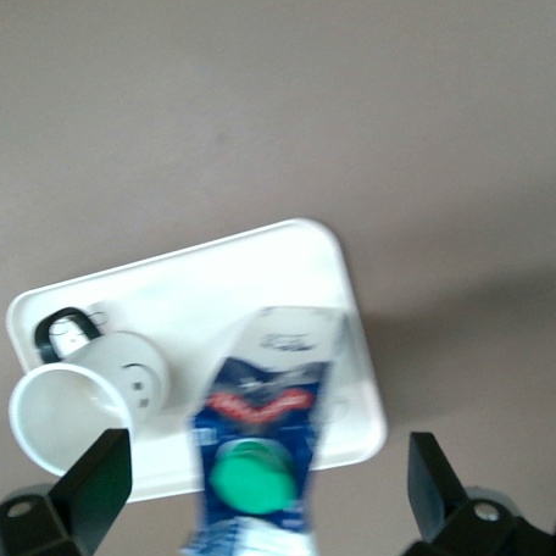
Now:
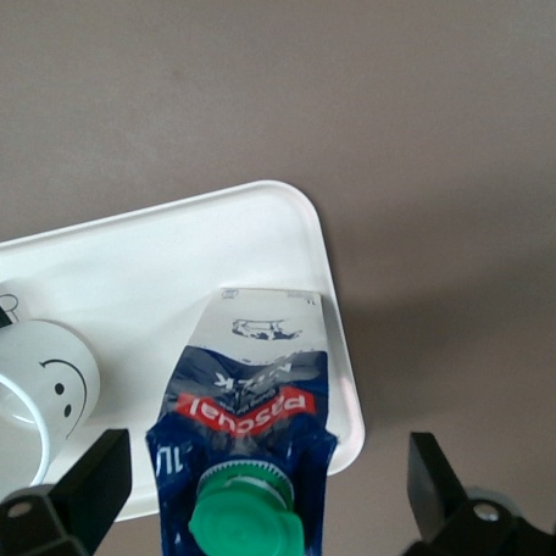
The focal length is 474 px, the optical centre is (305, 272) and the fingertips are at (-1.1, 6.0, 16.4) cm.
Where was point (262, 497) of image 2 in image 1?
[267, 463]
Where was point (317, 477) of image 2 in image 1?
[305, 454]
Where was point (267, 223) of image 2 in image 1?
[297, 253]
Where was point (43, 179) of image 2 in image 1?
[124, 223]
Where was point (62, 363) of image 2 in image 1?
[140, 367]
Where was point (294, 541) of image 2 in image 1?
[286, 494]
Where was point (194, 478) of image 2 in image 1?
[223, 450]
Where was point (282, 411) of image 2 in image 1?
[287, 405]
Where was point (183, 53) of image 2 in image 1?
[225, 120]
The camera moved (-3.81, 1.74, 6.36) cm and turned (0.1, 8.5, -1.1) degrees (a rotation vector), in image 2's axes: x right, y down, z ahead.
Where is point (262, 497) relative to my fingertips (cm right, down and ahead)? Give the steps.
Same point in image 1: (267, 463)
Lens distortion: small
Without the rotation = (267, 463) rotated by (-0.1, -8.5, 1.1) degrees = (191, 467)
Shift in x = 191 - 262 = -71 px
Pixels from centre = 191 - 305 = -114 px
Depth = (focal length * move right - pixels from centre * move ahead) / shift = (474 * (-3.81) - (-114) * 6.36) / (-71) = (-1805.94 - (-725.04)) / (-71) = -1080.9 / (-71) = 15.2 cm
Right of the camera = (x - centre x) * depth / focal length = (262 - 305) * 15.2 / 474 = -1.4 cm
Down from the camera = (y - centre y) * depth / focal length = (497 - 272) * 15.2 / 474 = 7.2 cm
Offset = (right, down, depth) - fingertips = (-1.4, 7.2, 15.2) - (-1.1, 6.0, 16.4) = (-0.3, 1.2, -1.2) cm
Between the fingers? maybe
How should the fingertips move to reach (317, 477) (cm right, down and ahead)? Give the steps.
Same point in image 1: (305, 454)
Lens distortion: small
Without the rotation = (305, 454) rotated by (-0.1, -8.5, 1.1) degrees = (231, 456)
Shift in x = 231 - 317 = -86 px
Pixels from centre = 231 - 305 = -74 px
Depth = (focal length * move right - pixels from centre * move ahead) / shift = (474 * (-3.81) - (-74) * 6.36) / (-86) = (-1805.94 - (-470.64)) / (-86) = -1335.3 / (-86) = 15.5 cm
Right of the camera = (x - centre x) * depth / focal length = (317 - 305) * 15.5 / 474 = 0.4 cm
Down from the camera = (y - centre y) * depth / focal length = (477 - 272) * 15.5 / 474 = 6.7 cm
Offset = (right, down, depth) - fingertips = (0.4, 6.7, 15.5) - (-1.1, 6.0, 16.4) = (1.5, 0.7, -0.9) cm
Between the fingers? yes
